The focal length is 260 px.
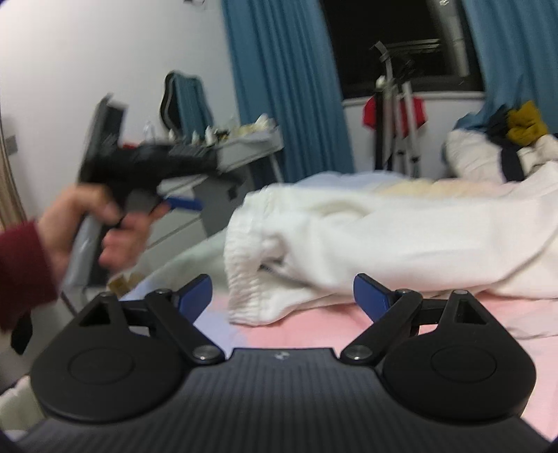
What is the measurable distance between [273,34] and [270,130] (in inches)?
31.46

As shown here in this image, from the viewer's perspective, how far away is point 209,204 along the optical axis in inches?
72.90

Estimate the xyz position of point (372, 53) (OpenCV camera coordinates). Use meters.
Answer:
(0.498, -0.906, 1.160)

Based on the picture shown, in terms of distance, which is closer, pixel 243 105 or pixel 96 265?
pixel 96 265

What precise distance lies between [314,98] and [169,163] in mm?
1697

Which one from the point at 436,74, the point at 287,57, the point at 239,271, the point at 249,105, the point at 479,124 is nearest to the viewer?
the point at 239,271

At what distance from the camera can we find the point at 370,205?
0.40 m

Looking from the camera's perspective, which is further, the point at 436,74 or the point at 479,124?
the point at 436,74

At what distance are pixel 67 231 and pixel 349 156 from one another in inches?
70.09

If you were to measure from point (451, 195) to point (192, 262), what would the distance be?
1.817 ft

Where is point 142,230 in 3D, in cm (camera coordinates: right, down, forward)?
(-14.2, 1.3, 23.3)

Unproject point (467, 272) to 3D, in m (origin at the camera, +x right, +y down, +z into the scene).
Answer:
(0.195, 0.059, 0.218)

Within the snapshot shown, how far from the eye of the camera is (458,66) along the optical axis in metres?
1.19

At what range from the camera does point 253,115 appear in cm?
204.3

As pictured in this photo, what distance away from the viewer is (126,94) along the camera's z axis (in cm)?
130.6

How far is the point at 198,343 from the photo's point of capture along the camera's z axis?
61 millimetres

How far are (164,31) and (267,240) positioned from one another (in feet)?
6.60

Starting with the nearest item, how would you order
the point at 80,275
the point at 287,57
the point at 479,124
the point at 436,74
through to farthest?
the point at 80,275 < the point at 479,124 < the point at 436,74 < the point at 287,57

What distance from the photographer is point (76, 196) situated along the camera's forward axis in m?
0.18

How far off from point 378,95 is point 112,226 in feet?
3.13

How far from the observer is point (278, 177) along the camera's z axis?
1.99m

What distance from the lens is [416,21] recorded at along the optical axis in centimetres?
120.5

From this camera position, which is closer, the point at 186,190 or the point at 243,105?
the point at 186,190
